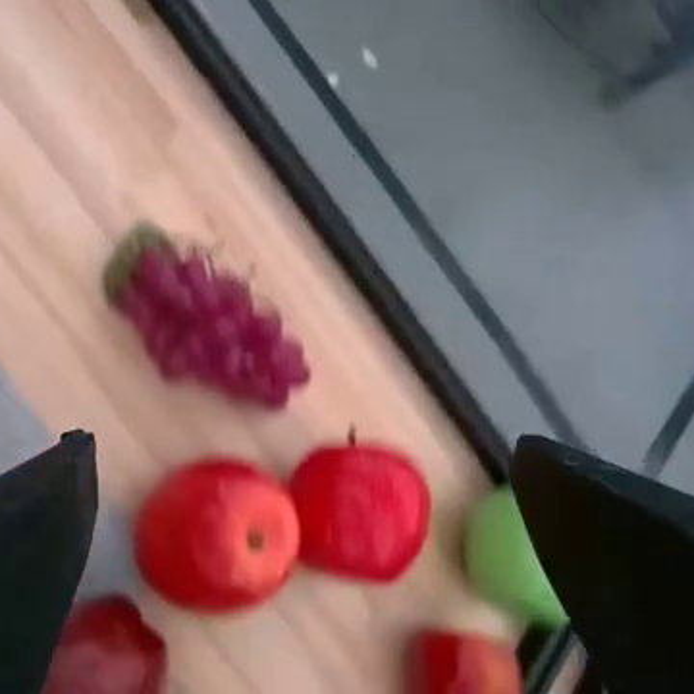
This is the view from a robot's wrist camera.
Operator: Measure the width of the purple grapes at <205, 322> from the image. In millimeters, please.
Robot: 69 mm.
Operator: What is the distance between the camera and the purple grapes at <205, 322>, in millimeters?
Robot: 329 mm.
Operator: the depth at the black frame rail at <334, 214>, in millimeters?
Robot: 442 mm.
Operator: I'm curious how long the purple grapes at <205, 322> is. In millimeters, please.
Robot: 136 mm.
